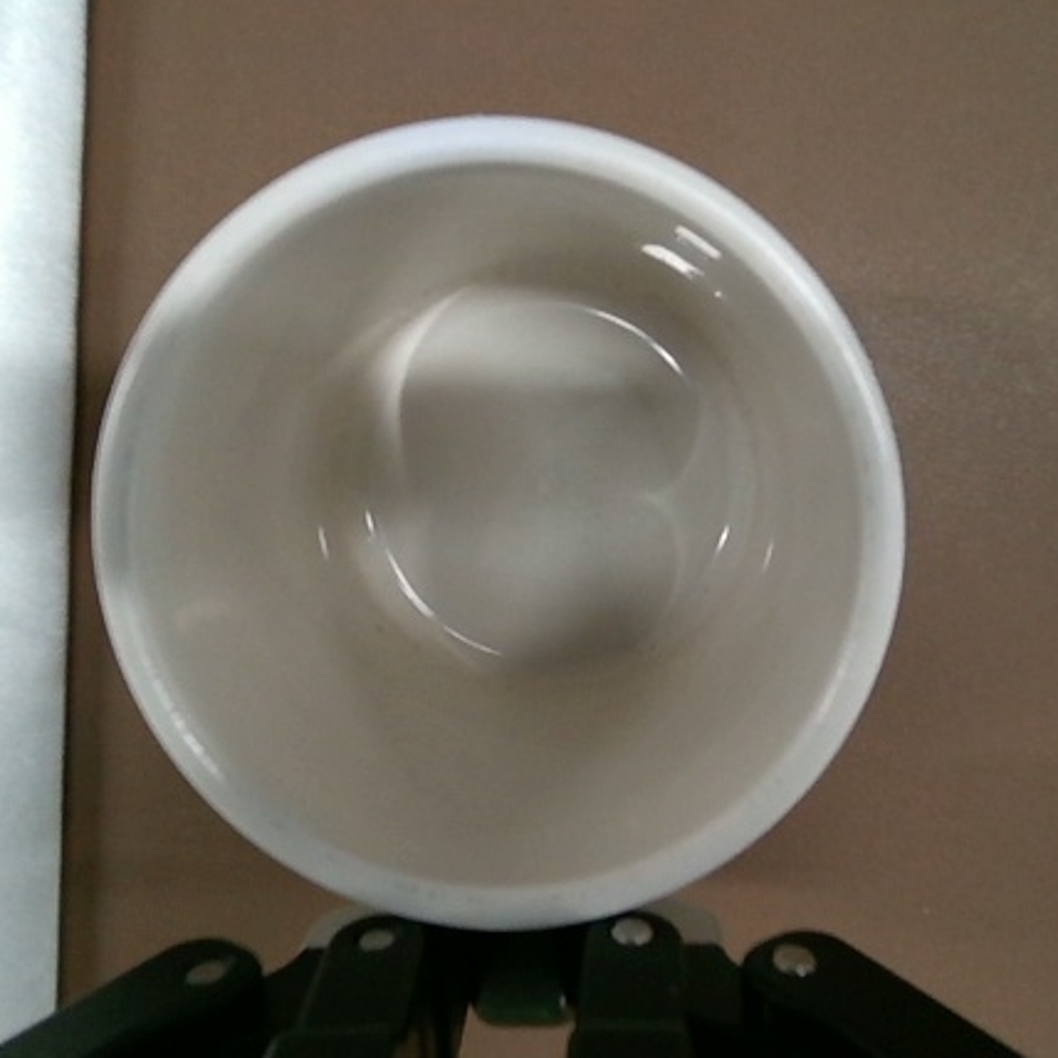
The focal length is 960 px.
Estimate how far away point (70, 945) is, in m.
0.21
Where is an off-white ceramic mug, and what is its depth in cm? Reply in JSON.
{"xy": [500, 505], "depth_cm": 19.2}
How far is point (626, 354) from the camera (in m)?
0.19
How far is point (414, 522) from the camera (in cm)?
19.2
